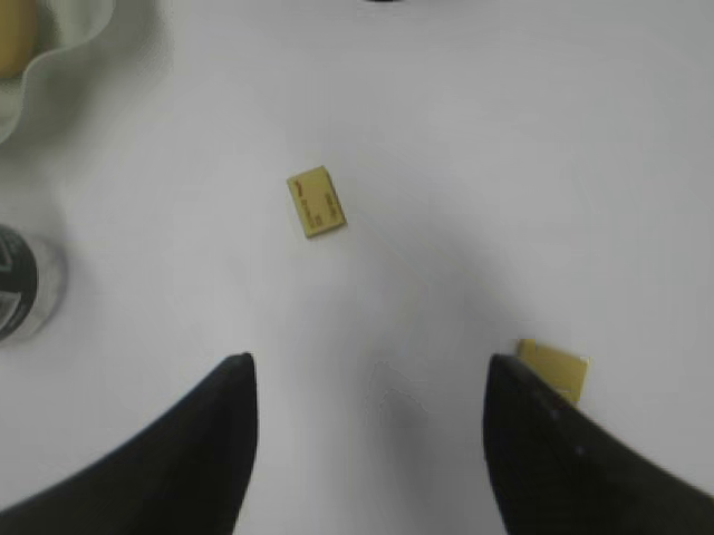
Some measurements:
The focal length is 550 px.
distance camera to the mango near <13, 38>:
28 cm
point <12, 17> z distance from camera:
27 cm
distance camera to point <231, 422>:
10 cm
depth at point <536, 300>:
28 cm
